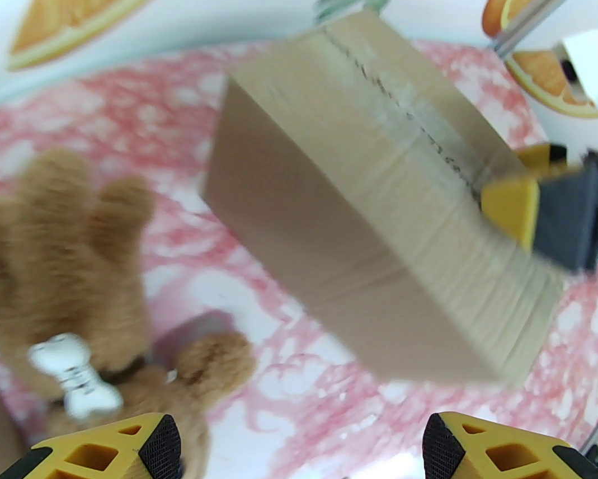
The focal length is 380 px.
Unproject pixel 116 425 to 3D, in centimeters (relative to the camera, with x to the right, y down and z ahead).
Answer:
(-4.5, 4.6, 7.6)

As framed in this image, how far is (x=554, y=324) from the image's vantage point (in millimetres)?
422

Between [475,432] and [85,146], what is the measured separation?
35.7 cm

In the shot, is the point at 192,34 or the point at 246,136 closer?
the point at 246,136

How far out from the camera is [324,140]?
18.0cm

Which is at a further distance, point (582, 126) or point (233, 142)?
point (582, 126)

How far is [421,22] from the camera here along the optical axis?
49.2 cm

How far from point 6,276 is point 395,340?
23.8 centimetres

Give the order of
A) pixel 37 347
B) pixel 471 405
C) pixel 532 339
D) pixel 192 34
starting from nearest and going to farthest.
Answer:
pixel 37 347 → pixel 532 339 → pixel 471 405 → pixel 192 34

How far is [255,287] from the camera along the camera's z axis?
0.313m

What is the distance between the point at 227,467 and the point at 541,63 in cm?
80.1

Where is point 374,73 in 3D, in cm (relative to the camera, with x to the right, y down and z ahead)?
(4.4, -9.6, 20.0)

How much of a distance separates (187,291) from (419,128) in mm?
212

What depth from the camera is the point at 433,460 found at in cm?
8.2

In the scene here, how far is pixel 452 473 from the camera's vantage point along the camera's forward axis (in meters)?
0.069

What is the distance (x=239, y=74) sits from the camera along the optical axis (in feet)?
0.586

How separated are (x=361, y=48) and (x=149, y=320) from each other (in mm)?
248

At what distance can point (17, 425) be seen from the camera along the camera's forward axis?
0.685ft

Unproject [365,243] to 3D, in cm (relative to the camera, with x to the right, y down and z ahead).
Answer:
(3.4, 0.2, 19.0)

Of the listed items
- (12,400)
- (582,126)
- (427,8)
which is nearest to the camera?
(12,400)

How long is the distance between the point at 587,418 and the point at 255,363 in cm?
54.3

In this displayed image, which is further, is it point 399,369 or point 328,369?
point 328,369

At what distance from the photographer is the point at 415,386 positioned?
331 mm
